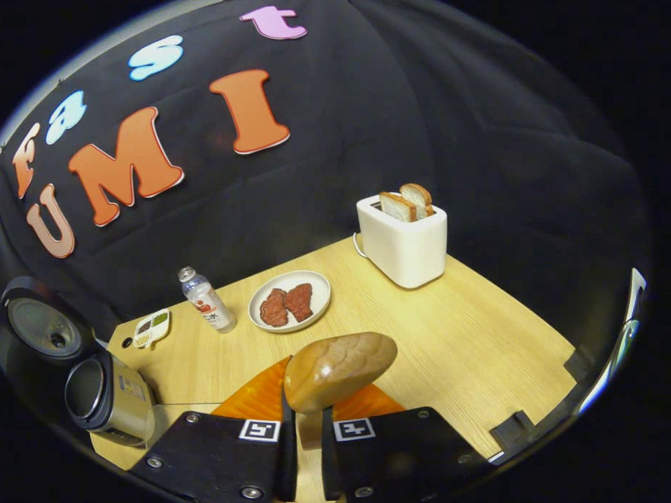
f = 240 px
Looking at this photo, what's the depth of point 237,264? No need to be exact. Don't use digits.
Sixty-eight centimetres.
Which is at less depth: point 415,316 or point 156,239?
Point 415,316.
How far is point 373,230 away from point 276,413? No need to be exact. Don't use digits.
Forty-five centimetres.
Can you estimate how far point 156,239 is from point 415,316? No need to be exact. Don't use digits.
Seventy-three centimetres.
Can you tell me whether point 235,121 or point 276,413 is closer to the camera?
Point 276,413.
